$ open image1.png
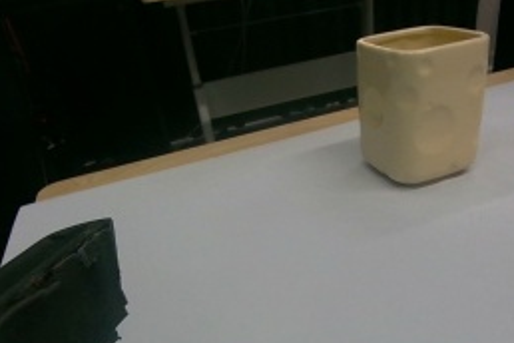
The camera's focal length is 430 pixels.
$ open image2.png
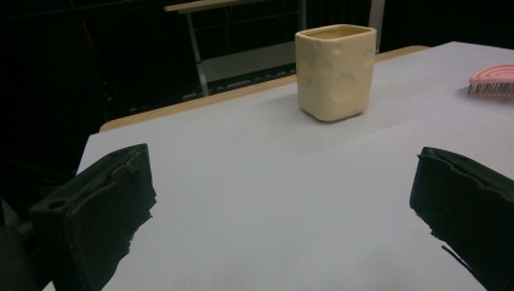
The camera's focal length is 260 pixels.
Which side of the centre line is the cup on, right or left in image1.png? right
